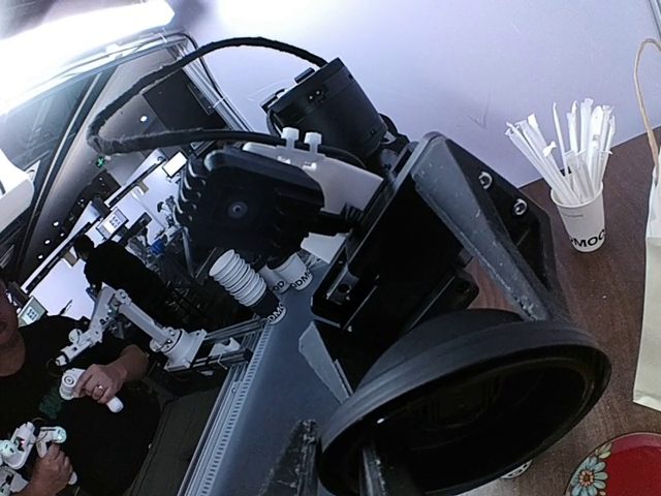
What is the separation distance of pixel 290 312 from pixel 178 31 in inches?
30.10

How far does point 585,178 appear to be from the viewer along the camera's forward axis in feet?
1.25

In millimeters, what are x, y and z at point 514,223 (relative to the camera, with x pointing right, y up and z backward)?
(73, 9, -131)

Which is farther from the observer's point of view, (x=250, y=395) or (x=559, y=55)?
(x=250, y=395)

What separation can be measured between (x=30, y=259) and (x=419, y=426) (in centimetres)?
544.2

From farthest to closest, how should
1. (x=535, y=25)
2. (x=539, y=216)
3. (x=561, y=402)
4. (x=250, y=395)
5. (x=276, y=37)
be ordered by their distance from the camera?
1. (x=250, y=395)
2. (x=276, y=37)
3. (x=535, y=25)
4. (x=539, y=216)
5. (x=561, y=402)

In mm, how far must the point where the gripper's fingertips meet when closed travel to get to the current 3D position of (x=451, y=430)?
48

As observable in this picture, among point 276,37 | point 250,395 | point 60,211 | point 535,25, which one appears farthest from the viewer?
point 60,211

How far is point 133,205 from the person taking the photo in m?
3.31

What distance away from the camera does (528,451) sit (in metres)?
0.10

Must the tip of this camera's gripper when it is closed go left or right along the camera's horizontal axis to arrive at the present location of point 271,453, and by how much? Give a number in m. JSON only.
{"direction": "left", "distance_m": 0.123}

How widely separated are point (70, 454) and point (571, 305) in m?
1.14

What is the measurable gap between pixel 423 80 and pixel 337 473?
2.455 feet

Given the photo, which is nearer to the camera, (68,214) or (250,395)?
(250,395)

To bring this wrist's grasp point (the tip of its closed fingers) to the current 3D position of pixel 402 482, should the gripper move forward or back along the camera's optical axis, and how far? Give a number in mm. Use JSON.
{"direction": "back", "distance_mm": 33}

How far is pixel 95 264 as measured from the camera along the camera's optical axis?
245.3 cm

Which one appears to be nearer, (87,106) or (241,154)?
(241,154)

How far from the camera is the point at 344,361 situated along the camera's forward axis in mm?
145

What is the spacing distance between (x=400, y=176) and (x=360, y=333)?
7.8cm

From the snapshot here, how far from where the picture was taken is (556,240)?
54.6cm

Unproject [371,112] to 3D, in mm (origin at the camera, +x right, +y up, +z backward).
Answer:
(21, 80, -200)

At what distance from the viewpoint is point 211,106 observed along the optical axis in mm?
857

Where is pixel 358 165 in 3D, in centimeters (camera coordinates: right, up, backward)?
(1.3, 4.4, -19.2)

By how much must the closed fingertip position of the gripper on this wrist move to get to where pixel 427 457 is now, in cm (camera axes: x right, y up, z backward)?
(3.2, -2.4, -1.9)

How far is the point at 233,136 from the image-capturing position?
12.3 centimetres

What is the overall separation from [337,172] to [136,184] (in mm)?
4017

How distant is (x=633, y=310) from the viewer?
35.8cm
